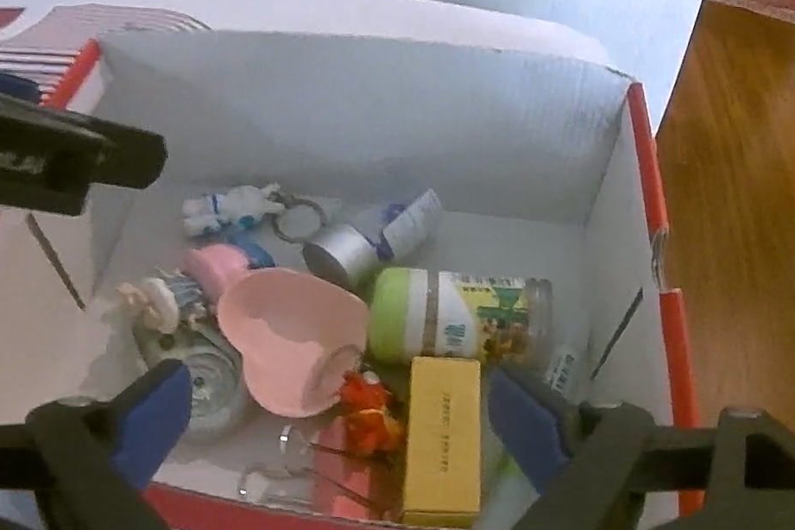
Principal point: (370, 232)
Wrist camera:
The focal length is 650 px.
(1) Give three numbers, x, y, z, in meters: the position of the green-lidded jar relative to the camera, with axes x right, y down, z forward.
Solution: (0.066, 0.042, 0.274)
